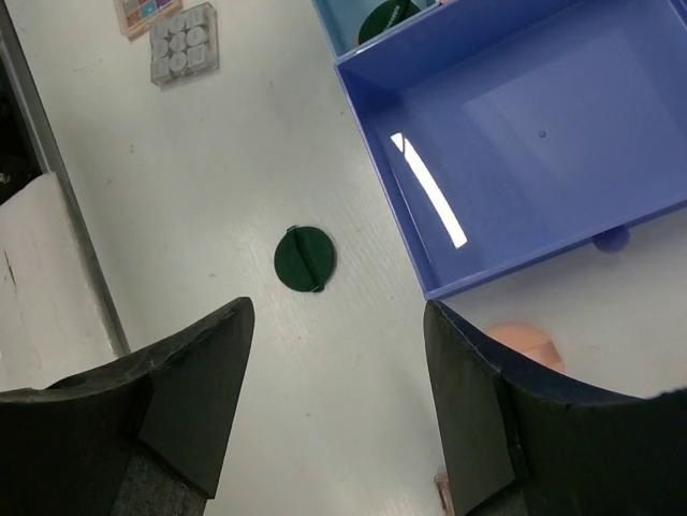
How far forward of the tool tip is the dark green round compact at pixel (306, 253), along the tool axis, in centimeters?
14.0 cm.
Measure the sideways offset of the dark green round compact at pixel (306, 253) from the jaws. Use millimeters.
It's 33 mm to the left.
